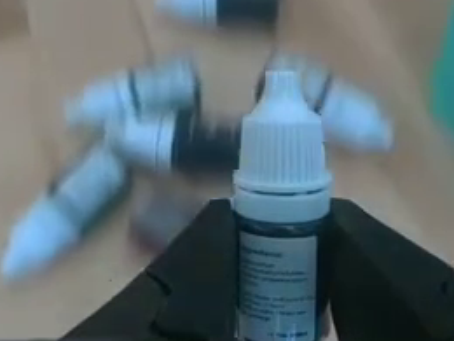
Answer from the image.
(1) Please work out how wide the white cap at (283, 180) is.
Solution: 1.4 centimetres.
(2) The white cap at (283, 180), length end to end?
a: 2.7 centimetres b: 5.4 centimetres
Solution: a
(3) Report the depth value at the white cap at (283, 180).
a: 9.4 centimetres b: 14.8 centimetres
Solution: a
